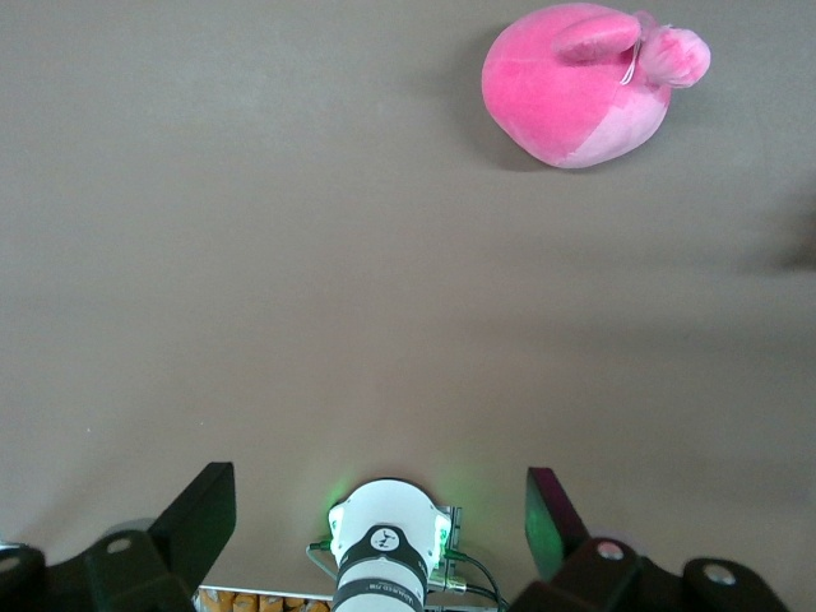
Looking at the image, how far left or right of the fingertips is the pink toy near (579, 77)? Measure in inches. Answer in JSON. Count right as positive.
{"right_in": 6.0}
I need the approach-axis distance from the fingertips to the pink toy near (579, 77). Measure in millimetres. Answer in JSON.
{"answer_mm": 274}
